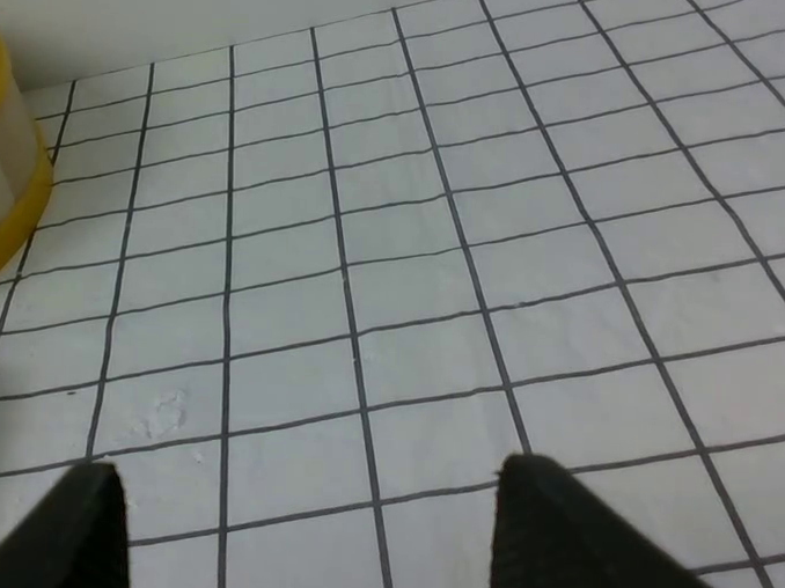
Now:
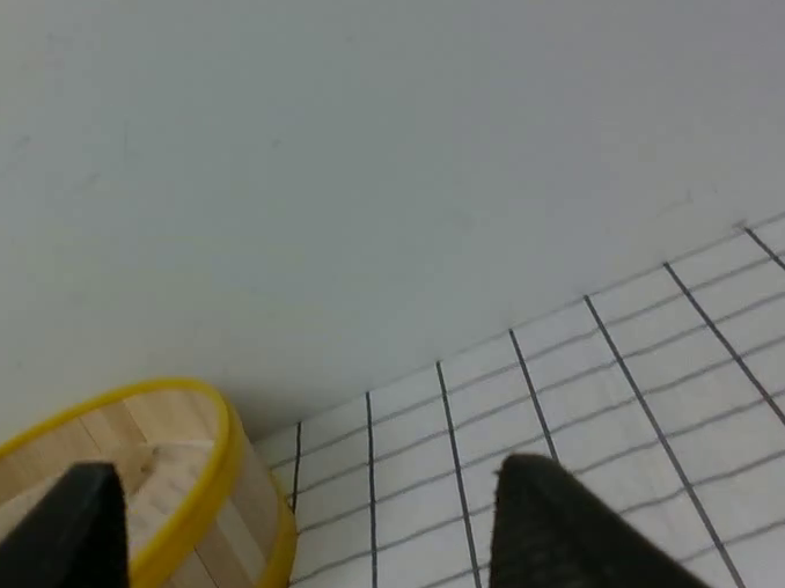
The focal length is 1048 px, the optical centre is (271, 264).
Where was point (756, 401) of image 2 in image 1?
[530, 127]
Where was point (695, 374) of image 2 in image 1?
[479, 95]
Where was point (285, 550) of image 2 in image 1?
[37, 198]
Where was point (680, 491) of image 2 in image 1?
[440, 196]
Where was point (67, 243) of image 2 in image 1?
out of view
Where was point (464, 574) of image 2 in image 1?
[214, 242]
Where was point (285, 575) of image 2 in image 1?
[33, 221]
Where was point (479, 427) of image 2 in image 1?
[260, 113]
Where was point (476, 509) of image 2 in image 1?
[241, 187]
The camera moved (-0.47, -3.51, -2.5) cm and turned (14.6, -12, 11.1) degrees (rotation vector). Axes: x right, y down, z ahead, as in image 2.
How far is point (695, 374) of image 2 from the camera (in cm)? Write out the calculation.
Match in image 1: (479, 95)
Lens distortion: small
Corrected for the turn = (479, 95) rotated by (-14.6, 12, -11.1) degrees = (703, 300)
Parallax in y = 300 - 374 = -74 px
Pixels from centre = 300 - 264 = 36 px
Depth = (focal length · move down - pixels from centre · move ahead) / parallax = (1048 · (-3.51) - 36 · (-2.5)) / (-74) = (-3678.48 - (-90)) / (-74) = -3588.48 / (-74) = 48.5 cm
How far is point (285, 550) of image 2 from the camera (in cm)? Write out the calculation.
Match in image 1: (37, 198)
Lens distortion: small
Corrected for the turn = (37, 198) rotated by (-14.6, 12, -11.1) degrees = (275, 491)
Parallax in y = 491 - 550 = -59 px
Pixels from centre = 491 - 264 = 227 px
Depth = (focal length · move down - pixels from centre · move ahead) / parallax = (1048 · (-3.51) - 227 · (-2.5)) / (-59) = (-3678.48 - (-567.5)) / (-59) = -3110.98 / (-59) = 52.7 cm
